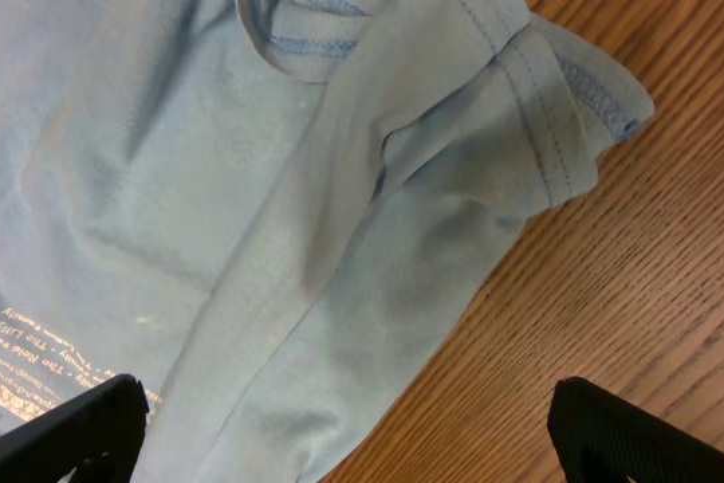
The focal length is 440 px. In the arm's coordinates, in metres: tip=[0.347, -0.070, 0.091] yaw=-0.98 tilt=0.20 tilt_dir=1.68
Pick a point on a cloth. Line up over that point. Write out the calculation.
Cloth: pixel (239, 180)
Going straight down, the gripper lands at: (389, 246)
Gap right in the image ≈ -0.067 m
Gap up in the image ≈ 0.026 m
Image right, in the arm's axes = (cos(yaw), sin(yaw)) = (cos(-0.98), sin(-0.98)) = (0.557, -0.830)
Image up, in the arm's axes = (-sin(yaw), cos(yaw)) = (0.830, 0.557)
Move = gap right * image right + gap up * image up = -0.067 * (0.557, -0.830) + 0.026 * (0.830, 0.557) = (-0.016, 0.070) m
New position = tip + move = (0.347, -0.070) + (-0.016, 0.070) = (0.331, 0.000) m
Length of the move = sqrt((-0.016)^2 + 0.070^2) = 0.072 m
Lined up before the move (within 0.02 m)? 0.072 >= 0.02, so no
